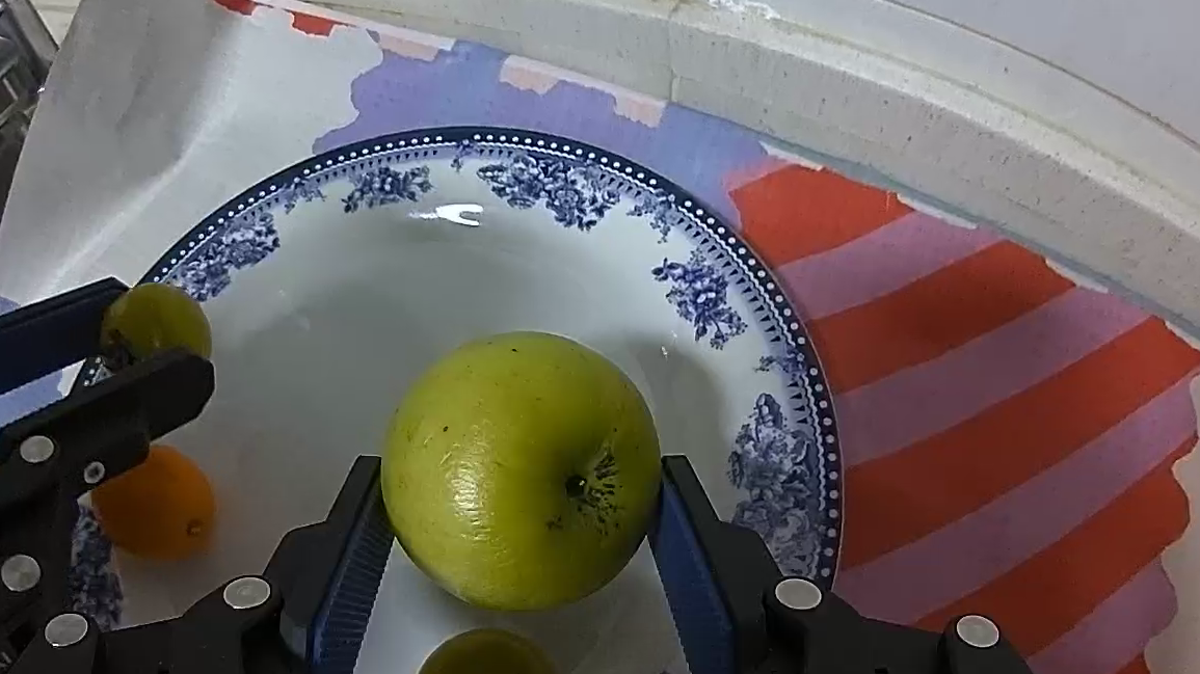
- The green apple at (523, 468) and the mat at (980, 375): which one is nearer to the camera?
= green apple
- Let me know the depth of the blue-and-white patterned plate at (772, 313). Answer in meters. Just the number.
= 0.149
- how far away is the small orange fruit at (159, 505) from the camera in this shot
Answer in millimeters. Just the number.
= 132
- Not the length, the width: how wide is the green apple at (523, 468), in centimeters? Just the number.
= 4.6
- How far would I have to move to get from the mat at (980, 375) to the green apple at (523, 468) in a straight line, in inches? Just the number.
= 5.2
